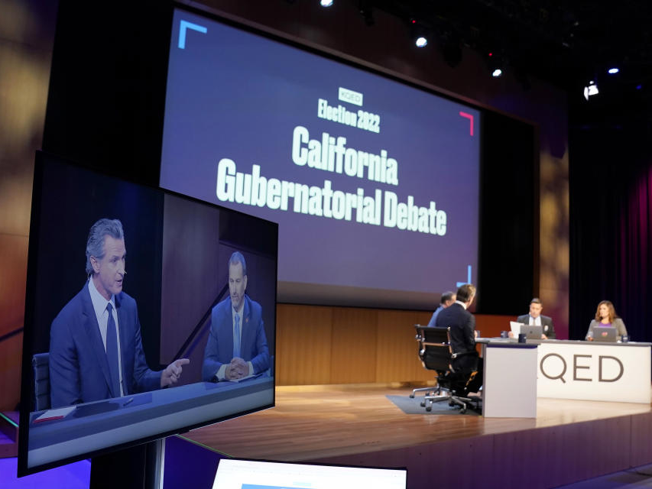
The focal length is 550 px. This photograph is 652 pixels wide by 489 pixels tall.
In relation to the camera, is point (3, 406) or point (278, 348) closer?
point (3, 406)

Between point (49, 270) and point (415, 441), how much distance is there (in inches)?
119

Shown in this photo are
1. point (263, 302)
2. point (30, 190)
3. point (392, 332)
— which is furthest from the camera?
point (392, 332)

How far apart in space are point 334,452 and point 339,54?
5.30 m

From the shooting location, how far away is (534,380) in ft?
16.3

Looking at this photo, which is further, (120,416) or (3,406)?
(3,406)

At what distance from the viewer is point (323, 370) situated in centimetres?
672

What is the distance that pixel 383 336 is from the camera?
7305mm

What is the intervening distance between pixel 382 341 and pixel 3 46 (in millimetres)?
5340

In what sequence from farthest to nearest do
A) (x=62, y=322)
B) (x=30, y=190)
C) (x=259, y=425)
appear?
(x=30, y=190) > (x=259, y=425) > (x=62, y=322)

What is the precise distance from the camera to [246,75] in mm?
6313

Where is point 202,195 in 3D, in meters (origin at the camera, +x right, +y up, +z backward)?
(-1.31, 0.53, -5.83)

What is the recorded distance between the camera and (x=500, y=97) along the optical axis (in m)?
8.79

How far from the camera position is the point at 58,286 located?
1170 mm

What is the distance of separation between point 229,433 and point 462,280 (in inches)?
210

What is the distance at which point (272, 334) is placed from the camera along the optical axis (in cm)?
205

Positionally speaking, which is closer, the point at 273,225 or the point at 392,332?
the point at 273,225

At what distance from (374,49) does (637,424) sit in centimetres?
529

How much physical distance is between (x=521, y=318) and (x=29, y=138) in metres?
6.10

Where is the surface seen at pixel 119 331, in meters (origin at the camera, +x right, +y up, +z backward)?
(-0.50, -0.21, -1.33)

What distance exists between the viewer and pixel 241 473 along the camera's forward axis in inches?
50.5

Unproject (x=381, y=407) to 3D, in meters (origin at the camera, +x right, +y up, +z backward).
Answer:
(0.53, -1.58, -5.33)

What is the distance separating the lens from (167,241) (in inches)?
60.3
